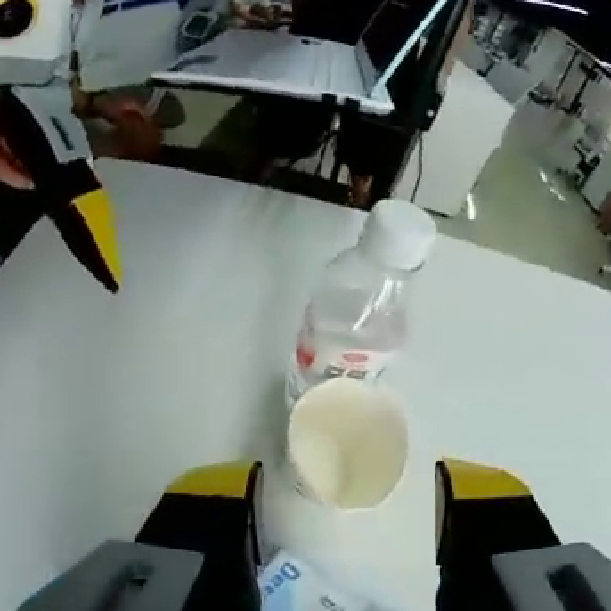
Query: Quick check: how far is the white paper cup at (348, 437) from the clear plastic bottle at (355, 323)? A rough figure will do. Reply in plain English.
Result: The actual distance between the white paper cup at (348, 437) and the clear plastic bottle at (355, 323) is close to 63mm.
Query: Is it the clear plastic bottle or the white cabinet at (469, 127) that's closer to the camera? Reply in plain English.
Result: Of the two, the clear plastic bottle and the white cabinet at (469, 127), the one nearest the camera is the clear plastic bottle.
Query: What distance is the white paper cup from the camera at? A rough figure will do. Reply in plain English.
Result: The depth at the white paper cup is 192mm.
